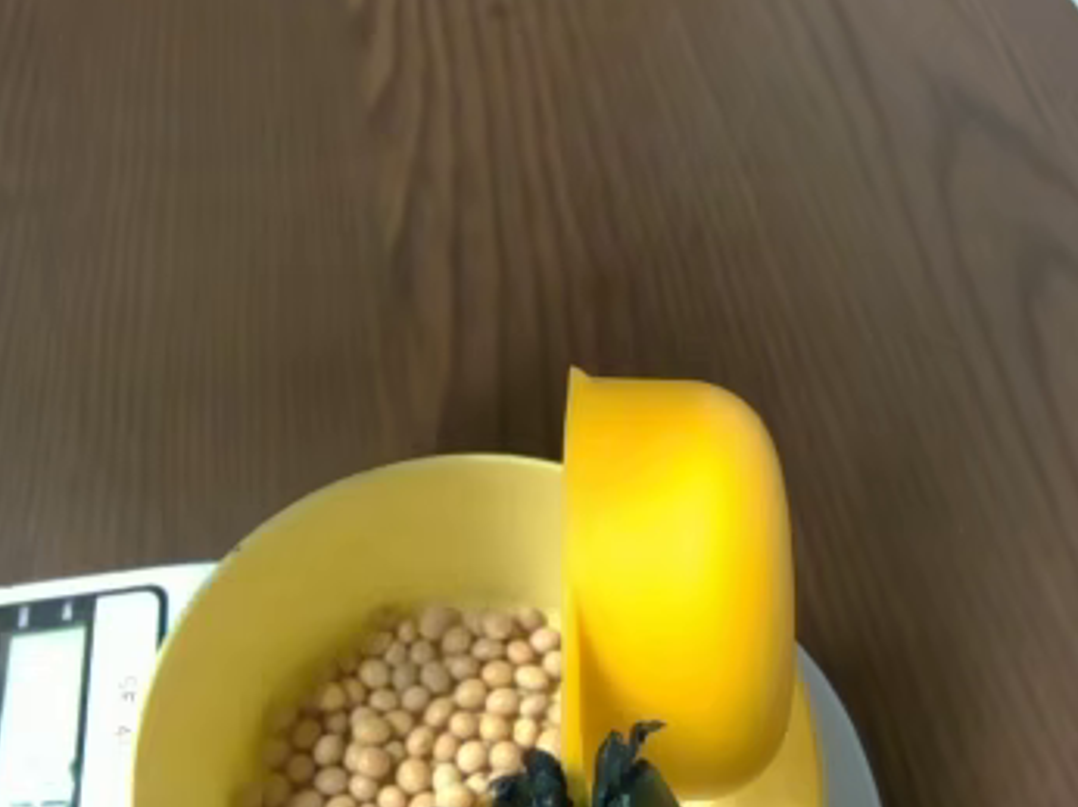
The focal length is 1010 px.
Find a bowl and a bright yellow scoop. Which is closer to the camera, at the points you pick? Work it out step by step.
Bowl: at (431, 528), depth ≈ 21.3 cm
Bright yellow scoop: at (680, 593), depth ≈ 12.3 cm
Comparison: 12.3 < 21.3
Closer: bright yellow scoop
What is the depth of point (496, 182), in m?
0.371
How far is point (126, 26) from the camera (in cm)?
39.2
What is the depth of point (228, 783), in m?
0.193
